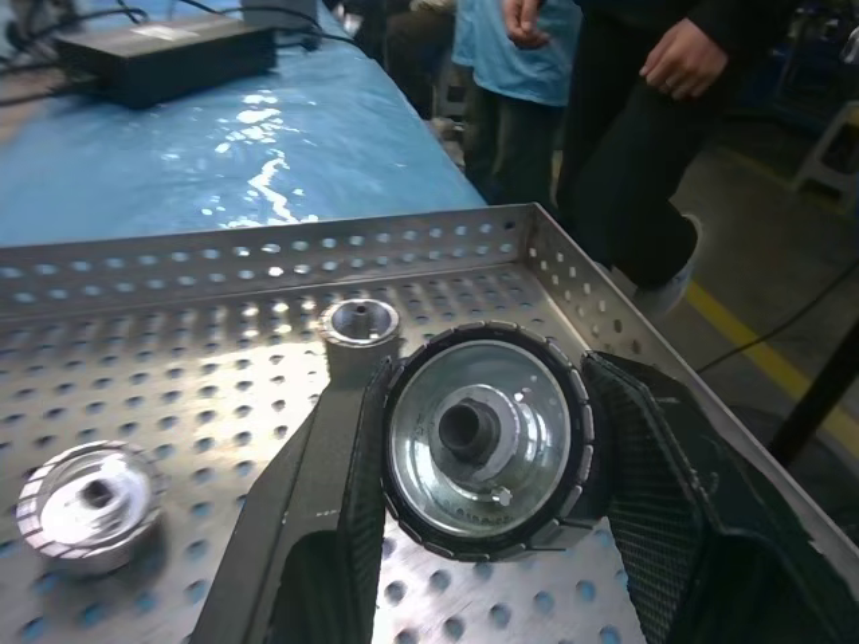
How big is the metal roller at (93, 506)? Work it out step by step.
True span ≈ 4.5 cm
Opposite edges: (54, 457), (133, 556)
Apparent span = √((133 - 54)² + (556 - 457)²) = 127 px
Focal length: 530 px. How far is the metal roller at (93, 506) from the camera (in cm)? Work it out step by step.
Distance from the camera = focal length × true span / apparent span = 530 × 4.5 / 127 = 18.8 cm
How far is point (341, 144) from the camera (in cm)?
48.9
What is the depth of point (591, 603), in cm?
17.5
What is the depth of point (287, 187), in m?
0.408
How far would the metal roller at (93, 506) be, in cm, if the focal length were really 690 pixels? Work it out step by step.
Distance from the camera = focal length × true span / apparent span = 690 × 4.5 / 127 = 24.4 cm
